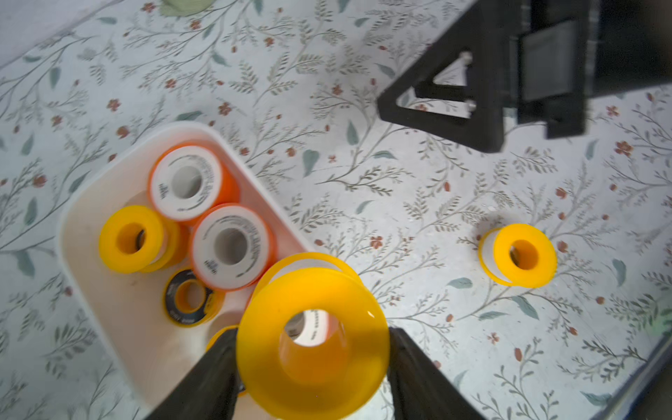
1. Find the depth of the yellow roll at (x=516, y=251). [centimeters] Round it. Just the number.
24
2. Which way should the end effector shift to line up with the yellow roll at (x=516, y=251), left or right?
right
